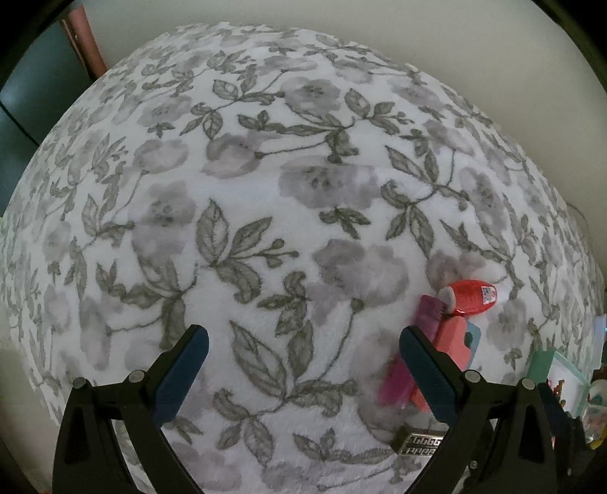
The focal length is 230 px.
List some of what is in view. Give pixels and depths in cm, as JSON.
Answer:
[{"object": "comb", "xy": [402, 380], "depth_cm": 13.1}, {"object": "pink block", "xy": [451, 342], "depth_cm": 12.8}, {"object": "red bottle", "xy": [470, 298], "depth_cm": 13.7}, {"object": "bar", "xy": [417, 444], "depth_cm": 11.4}]

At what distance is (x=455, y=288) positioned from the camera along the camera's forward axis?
140 millimetres

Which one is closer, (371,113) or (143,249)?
(143,249)

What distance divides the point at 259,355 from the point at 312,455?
3.45 inches

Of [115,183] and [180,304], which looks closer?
[180,304]

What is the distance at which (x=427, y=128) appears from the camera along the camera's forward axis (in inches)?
7.79

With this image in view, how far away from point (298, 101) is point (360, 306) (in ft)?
0.665

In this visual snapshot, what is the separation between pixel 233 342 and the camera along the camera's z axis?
143mm

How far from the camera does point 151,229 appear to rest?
15.8cm

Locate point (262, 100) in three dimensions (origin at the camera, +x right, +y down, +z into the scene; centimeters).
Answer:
(-4.1, -16.5, 19.7)

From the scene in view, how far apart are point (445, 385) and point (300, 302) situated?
10.4 cm

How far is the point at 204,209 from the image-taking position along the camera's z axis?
6.38 inches

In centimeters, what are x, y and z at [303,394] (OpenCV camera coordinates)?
(0.1, 8.8, 13.6)

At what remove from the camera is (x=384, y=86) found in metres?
0.213

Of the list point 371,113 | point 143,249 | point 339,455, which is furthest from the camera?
point 371,113

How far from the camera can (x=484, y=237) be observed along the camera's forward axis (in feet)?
0.555

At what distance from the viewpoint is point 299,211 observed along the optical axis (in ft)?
0.544

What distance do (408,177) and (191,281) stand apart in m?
0.189
